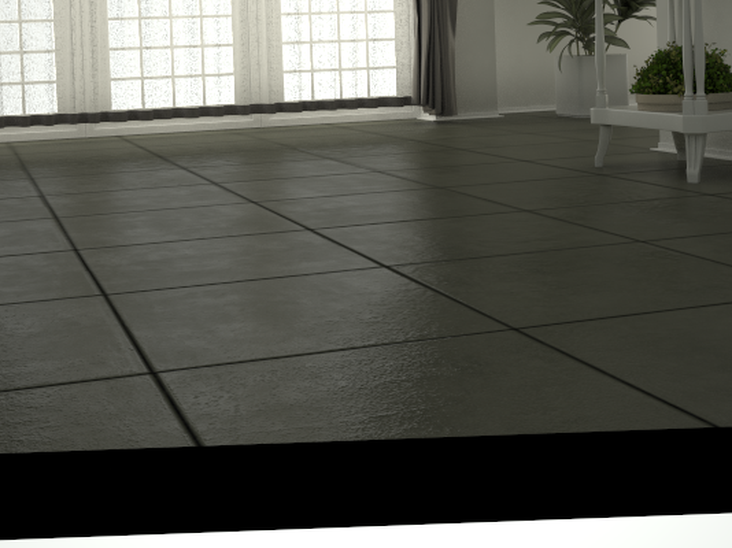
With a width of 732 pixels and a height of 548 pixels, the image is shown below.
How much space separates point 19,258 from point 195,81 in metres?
3.76

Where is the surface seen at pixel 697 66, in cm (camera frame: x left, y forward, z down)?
(-103, 372, -64)

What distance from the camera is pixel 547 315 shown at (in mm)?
2091

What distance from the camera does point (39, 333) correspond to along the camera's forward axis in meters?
2.10

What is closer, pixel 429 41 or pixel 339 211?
pixel 339 211

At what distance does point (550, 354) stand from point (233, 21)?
508cm

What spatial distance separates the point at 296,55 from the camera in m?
6.64

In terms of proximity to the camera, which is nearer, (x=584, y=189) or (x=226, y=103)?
(x=584, y=189)

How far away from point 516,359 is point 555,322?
0.24 metres

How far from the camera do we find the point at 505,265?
2553 mm

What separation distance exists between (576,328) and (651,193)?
1.67 m

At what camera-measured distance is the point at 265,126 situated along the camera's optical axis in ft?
23.0

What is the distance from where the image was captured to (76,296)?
2397 mm

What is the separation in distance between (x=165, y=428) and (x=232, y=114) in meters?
5.25

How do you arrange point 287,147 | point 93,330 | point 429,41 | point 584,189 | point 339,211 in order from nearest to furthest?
point 93,330, point 339,211, point 584,189, point 287,147, point 429,41

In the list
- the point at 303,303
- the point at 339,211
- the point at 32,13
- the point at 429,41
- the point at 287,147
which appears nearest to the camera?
the point at 303,303

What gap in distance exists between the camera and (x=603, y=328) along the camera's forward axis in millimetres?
1991

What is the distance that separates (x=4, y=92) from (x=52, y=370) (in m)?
4.74

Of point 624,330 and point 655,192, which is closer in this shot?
point 624,330

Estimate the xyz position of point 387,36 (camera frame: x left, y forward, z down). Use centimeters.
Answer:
(-12, 687, -136)

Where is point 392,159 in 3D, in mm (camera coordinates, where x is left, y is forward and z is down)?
(-108, 4860, -457)

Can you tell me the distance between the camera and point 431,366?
5.92ft

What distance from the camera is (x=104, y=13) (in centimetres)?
637
